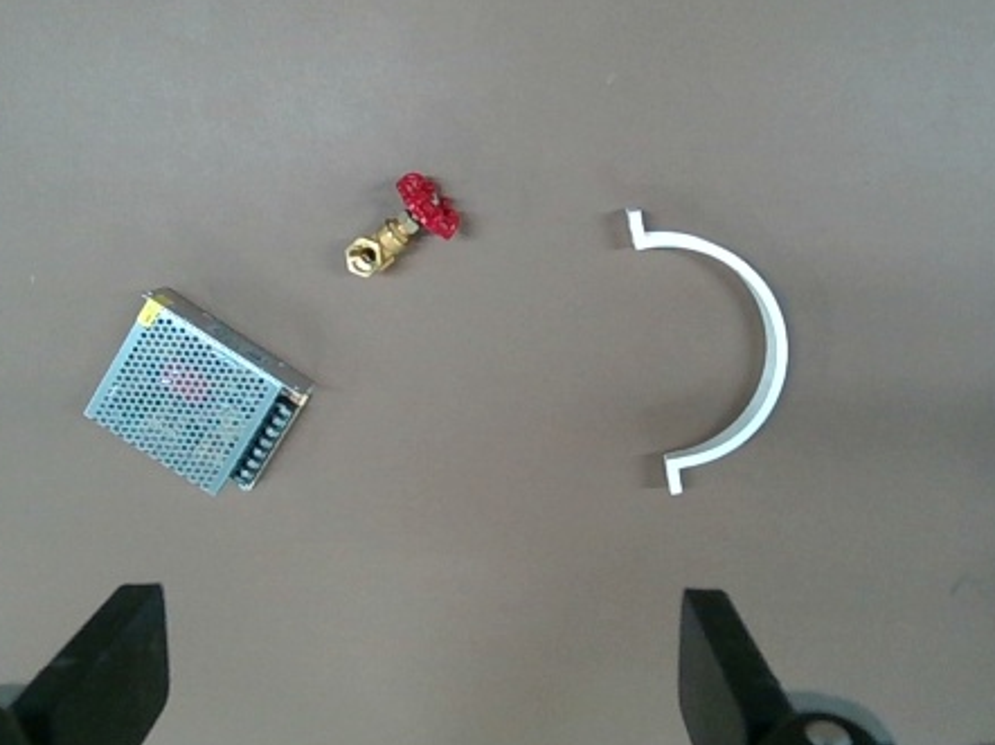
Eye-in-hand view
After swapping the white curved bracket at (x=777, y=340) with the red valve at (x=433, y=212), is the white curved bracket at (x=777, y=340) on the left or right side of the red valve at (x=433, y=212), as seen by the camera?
Left

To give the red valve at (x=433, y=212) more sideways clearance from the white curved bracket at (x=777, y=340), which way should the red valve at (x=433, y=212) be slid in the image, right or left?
Left

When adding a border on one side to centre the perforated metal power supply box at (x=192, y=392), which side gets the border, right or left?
Left

